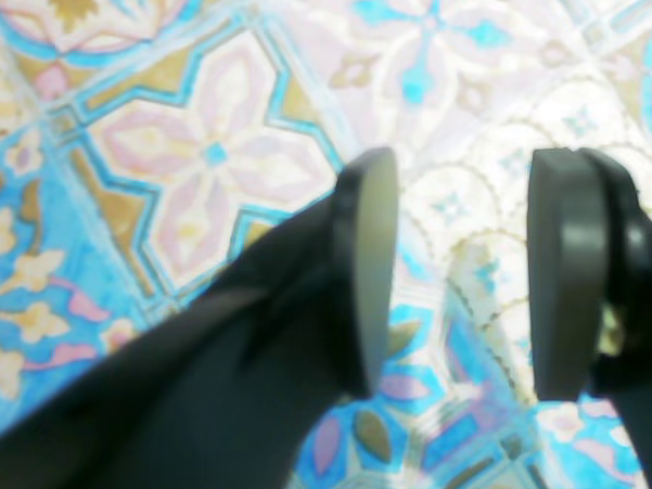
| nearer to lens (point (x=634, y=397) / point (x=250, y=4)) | Point (x=634, y=397) |
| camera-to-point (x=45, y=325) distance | 22.7 cm |
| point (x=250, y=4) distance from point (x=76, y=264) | 10.8 cm |
